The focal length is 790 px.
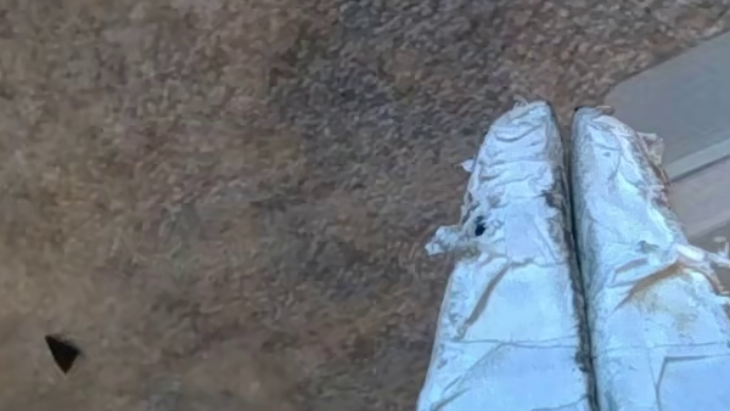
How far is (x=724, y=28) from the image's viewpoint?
0.597 feet

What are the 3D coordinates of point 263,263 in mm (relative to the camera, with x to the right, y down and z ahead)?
(-30, 18, 252)

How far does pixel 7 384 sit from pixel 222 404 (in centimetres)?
8.0

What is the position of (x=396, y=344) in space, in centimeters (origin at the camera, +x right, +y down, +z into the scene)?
(1.1, 4.4, 25.4)

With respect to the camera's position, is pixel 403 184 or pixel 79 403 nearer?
pixel 403 184

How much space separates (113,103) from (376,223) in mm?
83

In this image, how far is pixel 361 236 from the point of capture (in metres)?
0.24

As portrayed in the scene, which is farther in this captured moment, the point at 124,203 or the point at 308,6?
the point at 124,203

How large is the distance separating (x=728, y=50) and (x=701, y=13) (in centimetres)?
1.6

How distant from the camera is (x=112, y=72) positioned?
23.4 cm

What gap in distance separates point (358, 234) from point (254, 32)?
0.07 meters

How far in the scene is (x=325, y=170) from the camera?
0.23 meters

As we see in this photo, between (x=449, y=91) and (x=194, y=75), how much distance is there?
2.83 inches

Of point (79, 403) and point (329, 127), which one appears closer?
point (329, 127)

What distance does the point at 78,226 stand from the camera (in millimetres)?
264

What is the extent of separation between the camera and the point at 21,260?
0.28m

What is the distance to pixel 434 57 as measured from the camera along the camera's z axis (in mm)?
207

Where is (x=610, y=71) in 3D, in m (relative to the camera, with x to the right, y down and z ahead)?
(0.063, -0.035, 0.195)

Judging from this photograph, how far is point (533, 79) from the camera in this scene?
0.20 m

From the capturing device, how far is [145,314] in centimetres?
27.4

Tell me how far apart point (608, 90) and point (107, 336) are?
187mm
